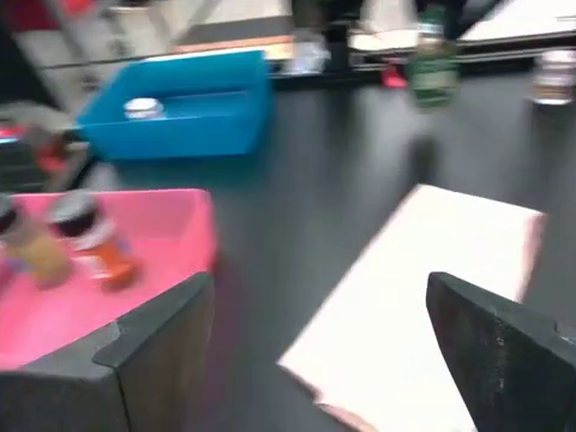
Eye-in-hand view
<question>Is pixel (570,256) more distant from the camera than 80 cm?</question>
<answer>no</answer>
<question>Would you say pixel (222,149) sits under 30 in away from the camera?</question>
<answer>yes</answer>
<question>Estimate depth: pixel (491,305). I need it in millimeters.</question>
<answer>Its depth is about 82 mm.</answer>
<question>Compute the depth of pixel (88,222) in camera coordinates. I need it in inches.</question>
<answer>Roughly 13.5 in from the viewpoint.</answer>
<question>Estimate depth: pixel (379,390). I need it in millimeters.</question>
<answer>I'd say 277 mm.</answer>
